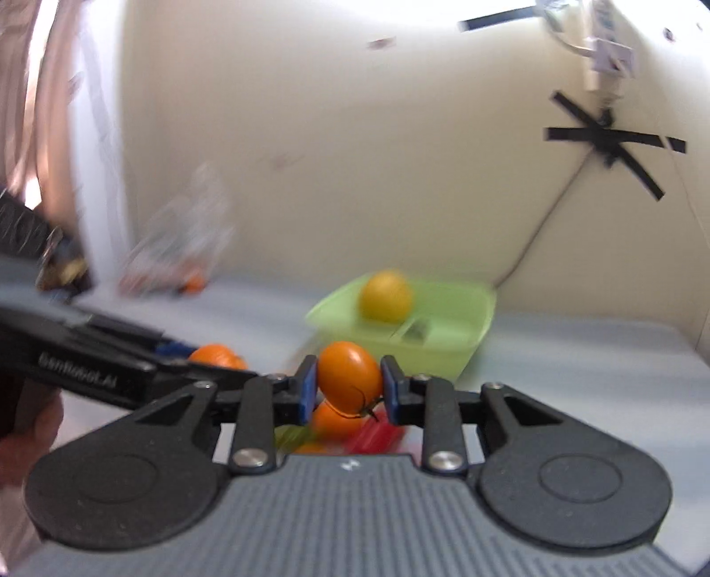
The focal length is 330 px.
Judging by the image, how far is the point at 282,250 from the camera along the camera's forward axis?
1.909ft

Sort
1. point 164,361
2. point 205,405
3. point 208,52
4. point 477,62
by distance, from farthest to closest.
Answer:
point 208,52 → point 477,62 → point 164,361 → point 205,405

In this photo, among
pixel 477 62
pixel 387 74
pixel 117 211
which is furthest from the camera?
pixel 117 211

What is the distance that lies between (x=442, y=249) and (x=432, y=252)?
0.049 feet

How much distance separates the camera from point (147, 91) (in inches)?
23.53

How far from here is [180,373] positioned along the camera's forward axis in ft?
0.398

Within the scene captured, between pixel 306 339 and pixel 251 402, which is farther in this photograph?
pixel 306 339

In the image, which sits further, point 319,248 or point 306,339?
point 319,248

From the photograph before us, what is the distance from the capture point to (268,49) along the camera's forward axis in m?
0.455

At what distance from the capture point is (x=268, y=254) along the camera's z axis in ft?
1.969

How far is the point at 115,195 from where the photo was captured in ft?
2.410

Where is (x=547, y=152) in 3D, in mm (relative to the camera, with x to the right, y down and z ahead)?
(261, -173, 350)

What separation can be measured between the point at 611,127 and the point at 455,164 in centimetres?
23.6

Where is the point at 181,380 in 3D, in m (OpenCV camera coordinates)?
(-0.069, 0.040, 0.121)

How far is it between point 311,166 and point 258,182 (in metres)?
0.114

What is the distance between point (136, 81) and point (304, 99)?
1.849ft

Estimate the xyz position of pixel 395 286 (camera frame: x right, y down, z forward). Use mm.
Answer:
(56, 2, 392)

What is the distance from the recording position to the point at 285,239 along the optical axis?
0.571 m

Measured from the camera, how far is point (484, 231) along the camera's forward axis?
1.397 feet

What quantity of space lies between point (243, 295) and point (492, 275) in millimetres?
405

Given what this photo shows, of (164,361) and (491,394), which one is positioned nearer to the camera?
(491,394)

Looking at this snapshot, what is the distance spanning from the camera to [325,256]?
54.9cm

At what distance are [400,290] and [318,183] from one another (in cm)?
23.3
